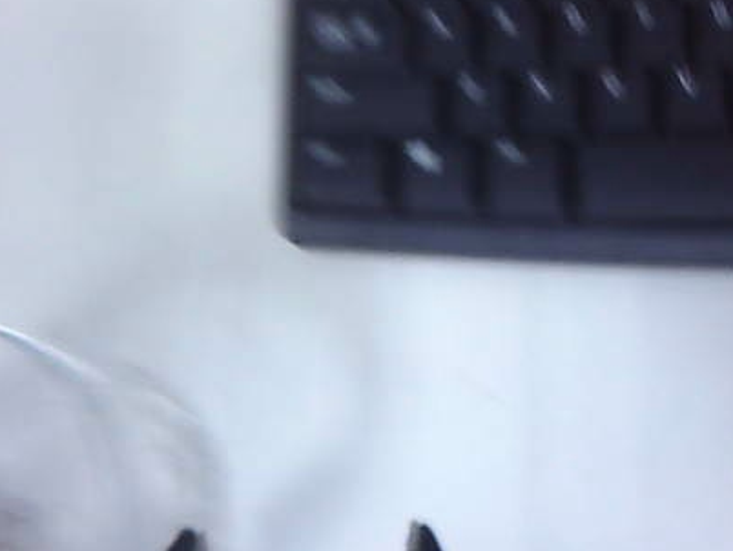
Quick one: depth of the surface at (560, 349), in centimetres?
22.8 cm
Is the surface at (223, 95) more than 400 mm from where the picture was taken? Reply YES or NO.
NO
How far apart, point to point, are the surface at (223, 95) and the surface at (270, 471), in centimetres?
11.7 cm
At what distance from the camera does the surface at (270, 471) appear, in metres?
0.233 m
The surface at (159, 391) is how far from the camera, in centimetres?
24.4 cm
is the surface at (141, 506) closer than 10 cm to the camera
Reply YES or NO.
NO
